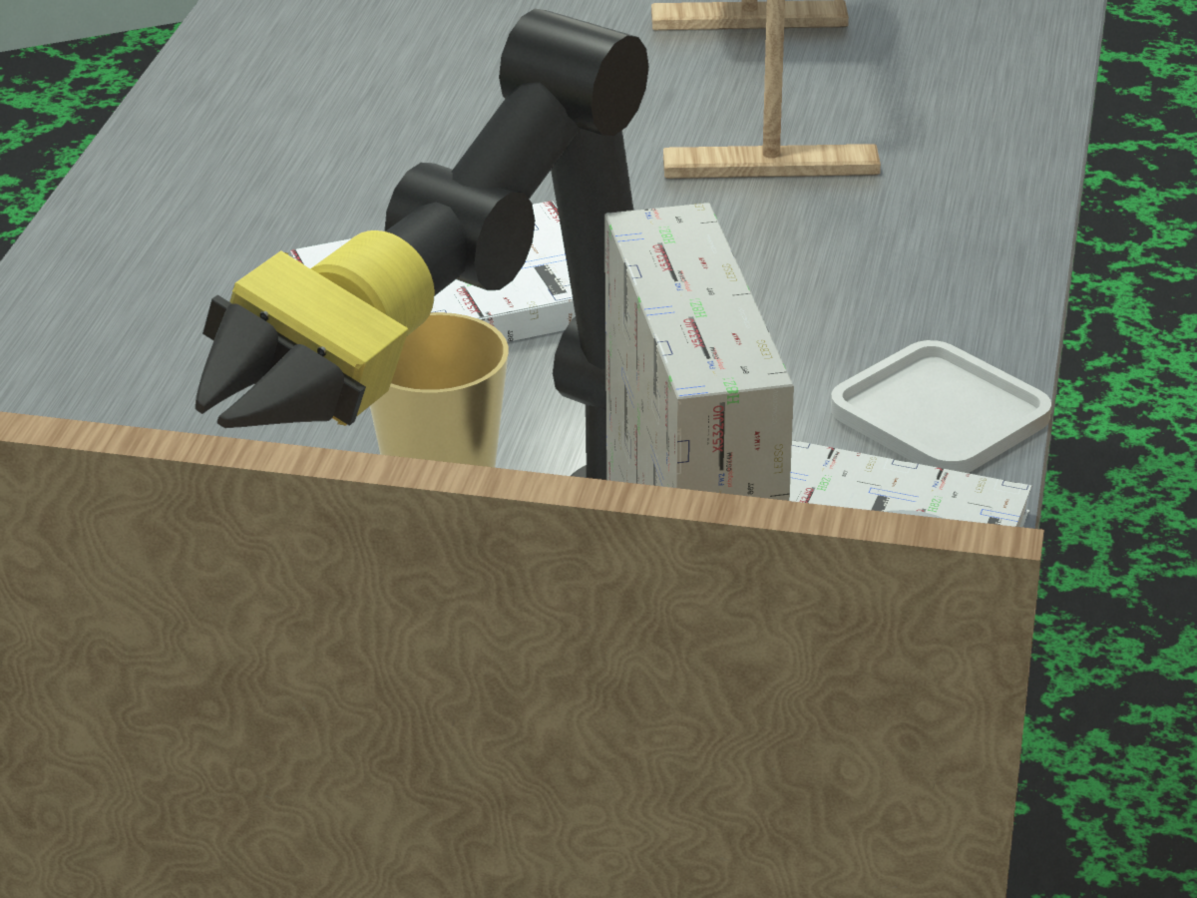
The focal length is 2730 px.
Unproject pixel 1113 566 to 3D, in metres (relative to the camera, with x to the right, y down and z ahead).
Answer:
(0.568, 0.129, 3.013)

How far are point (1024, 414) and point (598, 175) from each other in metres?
0.419

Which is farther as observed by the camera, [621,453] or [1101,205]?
[1101,205]

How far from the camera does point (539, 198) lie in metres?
2.008

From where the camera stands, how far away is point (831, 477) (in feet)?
5.506

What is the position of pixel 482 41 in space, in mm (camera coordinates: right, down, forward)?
(-94, -331, 2223)

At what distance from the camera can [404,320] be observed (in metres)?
1.362

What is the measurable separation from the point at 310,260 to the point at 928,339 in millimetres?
428

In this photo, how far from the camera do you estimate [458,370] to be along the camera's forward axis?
5.529 feet

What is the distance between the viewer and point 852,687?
3.564 feet

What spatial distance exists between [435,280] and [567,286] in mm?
469

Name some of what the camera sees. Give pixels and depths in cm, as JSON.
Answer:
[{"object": "tray", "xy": [941, 406], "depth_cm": 177.1}]

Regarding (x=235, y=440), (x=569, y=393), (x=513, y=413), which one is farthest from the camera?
(x=513, y=413)

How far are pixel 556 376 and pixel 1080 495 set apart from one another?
5.379 feet

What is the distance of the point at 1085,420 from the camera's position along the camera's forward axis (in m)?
3.250

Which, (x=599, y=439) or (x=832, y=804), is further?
(x=599, y=439)

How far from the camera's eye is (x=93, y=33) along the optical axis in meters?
4.123

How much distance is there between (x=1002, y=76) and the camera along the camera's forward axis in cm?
216.4
